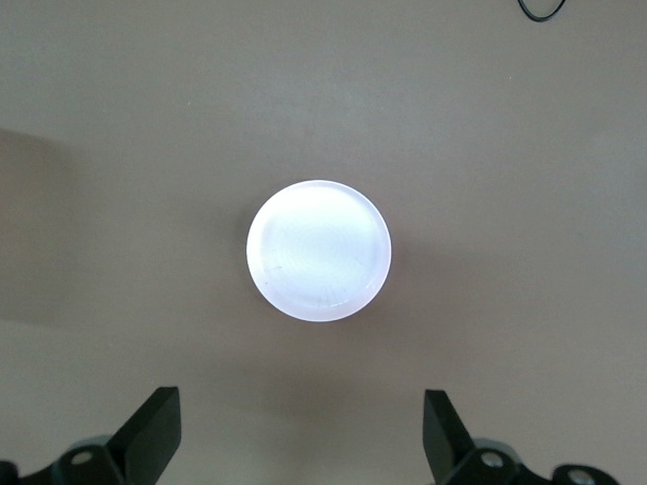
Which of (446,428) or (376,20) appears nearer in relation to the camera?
(446,428)

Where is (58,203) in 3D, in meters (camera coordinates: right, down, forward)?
(-0.350, -0.051, 0.554)

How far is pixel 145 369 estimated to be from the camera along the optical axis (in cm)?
58.9

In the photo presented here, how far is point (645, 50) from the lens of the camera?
0.487 m

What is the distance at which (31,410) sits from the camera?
608 millimetres

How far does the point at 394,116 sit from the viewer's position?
51.4cm

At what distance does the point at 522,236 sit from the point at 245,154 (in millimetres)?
372

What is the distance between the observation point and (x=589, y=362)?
1.826 ft

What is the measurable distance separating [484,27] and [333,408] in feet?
1.752

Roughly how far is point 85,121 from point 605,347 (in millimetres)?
752

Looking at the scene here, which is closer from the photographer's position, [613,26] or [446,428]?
[446,428]

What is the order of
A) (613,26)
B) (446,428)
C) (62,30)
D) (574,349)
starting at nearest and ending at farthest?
1. (446,428)
2. (613,26)
3. (62,30)
4. (574,349)

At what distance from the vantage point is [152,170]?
0.540m

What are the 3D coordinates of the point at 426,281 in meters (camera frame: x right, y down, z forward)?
(0.138, 0.051, 0.548)

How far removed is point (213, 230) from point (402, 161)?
0.854 feet

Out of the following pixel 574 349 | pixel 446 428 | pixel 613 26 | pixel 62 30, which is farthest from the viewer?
pixel 574 349

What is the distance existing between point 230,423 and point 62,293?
29.6 centimetres

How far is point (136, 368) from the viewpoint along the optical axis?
589mm

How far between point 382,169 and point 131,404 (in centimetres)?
48.7

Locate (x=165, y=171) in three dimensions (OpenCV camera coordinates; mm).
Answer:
(-203, -91, 540)

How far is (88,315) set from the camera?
0.579 m

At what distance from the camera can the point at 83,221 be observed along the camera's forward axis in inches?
21.90
